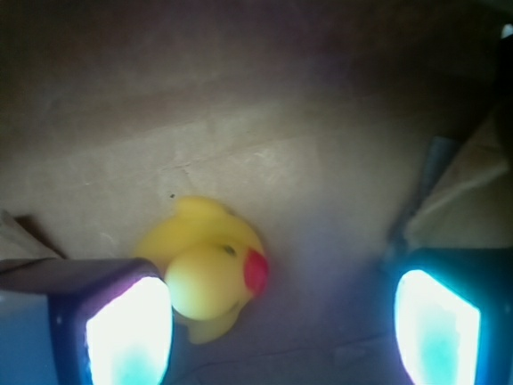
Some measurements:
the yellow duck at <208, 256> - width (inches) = 1
